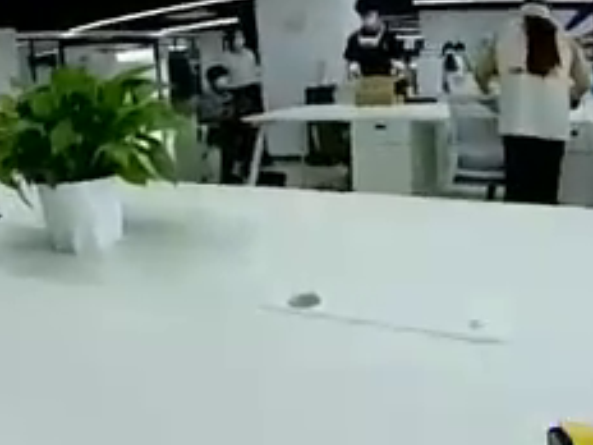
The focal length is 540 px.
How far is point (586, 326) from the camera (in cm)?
49.3
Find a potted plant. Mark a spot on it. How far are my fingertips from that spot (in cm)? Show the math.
Where the fingertips would meet: pixel (270, 422), depth ~ 12.8 cm
Potted plant: pixel (83, 134), depth ~ 84.7 cm
Forward = object depth - fingertip depth = 84.7 - 12.8 = 71.9 cm
Right of the fingertips ~ -24.2 cm
Down from the fingertips ~ -16.5 cm
Straight-line distance = sqrt(forward**2 + right**2 + down**2) = sqrt(71.9**2 + (-24.2)**2 + (-16.5)**2) = 77.6 cm
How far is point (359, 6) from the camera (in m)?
4.414
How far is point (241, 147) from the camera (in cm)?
460.1
